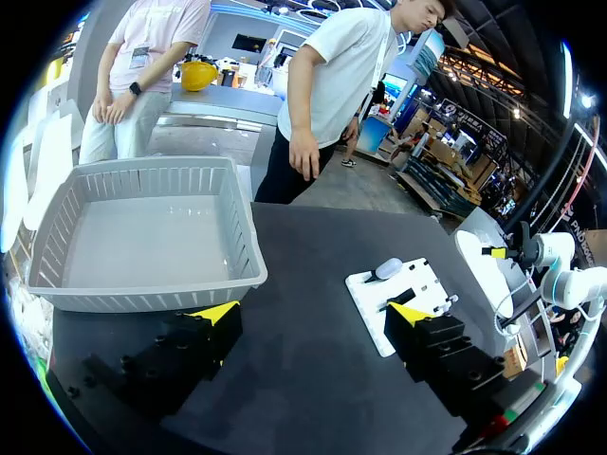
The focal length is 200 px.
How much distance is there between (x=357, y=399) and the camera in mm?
186

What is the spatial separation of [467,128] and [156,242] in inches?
230.83

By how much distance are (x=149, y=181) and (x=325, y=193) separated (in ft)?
5.442

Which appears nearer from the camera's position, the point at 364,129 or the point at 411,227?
the point at 411,227

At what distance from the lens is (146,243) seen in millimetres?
210

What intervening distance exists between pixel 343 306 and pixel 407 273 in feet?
0.681

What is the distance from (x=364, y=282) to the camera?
1.102 feet

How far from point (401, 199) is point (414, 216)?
2046mm

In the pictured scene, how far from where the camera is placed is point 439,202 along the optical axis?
2510 millimetres

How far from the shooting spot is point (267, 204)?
377 mm

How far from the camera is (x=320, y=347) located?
22.6 centimetres

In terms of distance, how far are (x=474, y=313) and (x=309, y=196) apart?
4.866 feet

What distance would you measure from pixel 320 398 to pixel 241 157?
191.5 cm

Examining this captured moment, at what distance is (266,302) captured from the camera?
0.241 m

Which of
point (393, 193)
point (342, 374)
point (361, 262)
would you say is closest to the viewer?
point (342, 374)

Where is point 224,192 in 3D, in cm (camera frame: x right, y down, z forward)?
(-15.0, -6.6, 31.1)

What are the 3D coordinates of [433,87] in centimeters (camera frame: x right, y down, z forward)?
(346.3, -412.1, 377.8)

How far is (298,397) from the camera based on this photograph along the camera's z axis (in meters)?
0.168

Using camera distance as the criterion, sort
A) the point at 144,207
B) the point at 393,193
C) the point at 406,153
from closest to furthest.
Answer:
the point at 144,207, the point at 393,193, the point at 406,153

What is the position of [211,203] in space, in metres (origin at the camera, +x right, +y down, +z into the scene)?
(-0.179, -0.051, 0.322)

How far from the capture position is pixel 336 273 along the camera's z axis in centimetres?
32.9

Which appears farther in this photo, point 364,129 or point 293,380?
point 364,129

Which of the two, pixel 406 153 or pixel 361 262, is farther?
pixel 406 153
